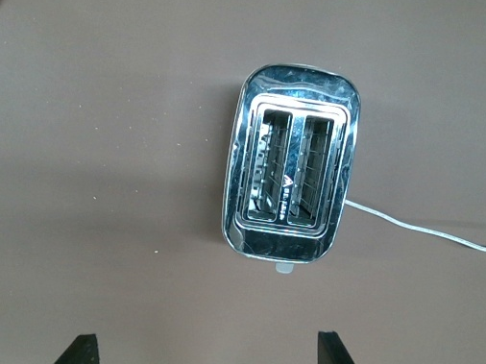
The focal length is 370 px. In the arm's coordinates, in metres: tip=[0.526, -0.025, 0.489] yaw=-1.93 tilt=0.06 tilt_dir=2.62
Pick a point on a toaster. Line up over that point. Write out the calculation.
Toaster: pixel (291, 176)
Going straight down, the gripper lands at: (223, 211)
Offset right in the image ≈ 0.084 m
Offset up in the image ≈ 0.042 m
Image right, in the arm's axes = (cos(yaw), sin(yaw)) = (cos(-1.93), sin(-1.93)) = (-0.352, -0.936)
Image up, in the arm's axes = (-sin(yaw), cos(yaw)) = (0.936, -0.352)
Move = offset right × image right + offset up × image up = 0.084 × (-0.352, -0.936) + 0.042 × (0.936, -0.352) = (0.010, -0.093) m
Goal = tip + move = (0.526, -0.025) + (0.010, -0.093) = (0.536, -0.118) m
Distance to move = √(0.010² + (-0.093)²) = 0.094 m
Lined up before the move (within 0.02 m)? 0.094 ≥ 0.02, so no
